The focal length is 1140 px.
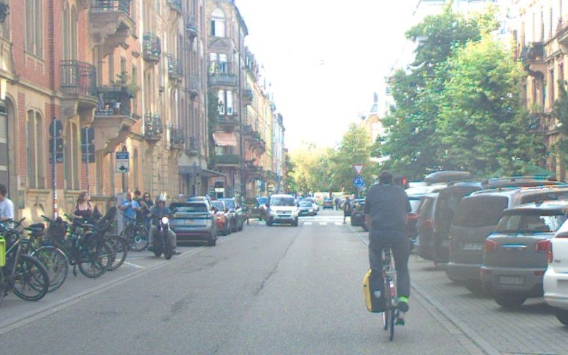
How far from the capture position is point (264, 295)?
732 inches

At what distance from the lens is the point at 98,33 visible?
132 feet

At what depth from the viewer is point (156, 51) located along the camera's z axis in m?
55.8

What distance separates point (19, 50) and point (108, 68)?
1228cm

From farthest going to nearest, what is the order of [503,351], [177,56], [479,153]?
[177,56], [479,153], [503,351]

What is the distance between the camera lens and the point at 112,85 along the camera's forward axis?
4542cm

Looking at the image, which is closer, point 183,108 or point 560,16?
point 560,16

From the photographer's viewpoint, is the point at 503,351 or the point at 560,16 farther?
the point at 560,16

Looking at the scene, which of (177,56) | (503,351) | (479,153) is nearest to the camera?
(503,351)

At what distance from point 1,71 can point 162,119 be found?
30247 mm

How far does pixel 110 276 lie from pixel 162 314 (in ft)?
25.4

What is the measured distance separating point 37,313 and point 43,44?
19.7 metres

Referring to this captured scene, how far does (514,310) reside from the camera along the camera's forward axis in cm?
1551

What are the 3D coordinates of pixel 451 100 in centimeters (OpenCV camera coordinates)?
(905, -396, 6150)

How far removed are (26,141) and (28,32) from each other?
3.17 meters

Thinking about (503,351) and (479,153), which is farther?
(479,153)

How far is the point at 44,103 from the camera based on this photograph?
33658 mm

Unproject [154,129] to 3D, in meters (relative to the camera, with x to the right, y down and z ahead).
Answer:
(-6.18, -2.21, 55.28)

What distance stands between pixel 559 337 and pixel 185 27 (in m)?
58.4

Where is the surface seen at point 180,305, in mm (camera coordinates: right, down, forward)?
(-1492, 1776, 16604)

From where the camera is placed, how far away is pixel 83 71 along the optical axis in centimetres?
3858

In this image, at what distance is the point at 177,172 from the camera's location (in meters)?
64.6

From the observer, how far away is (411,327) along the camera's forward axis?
499 inches
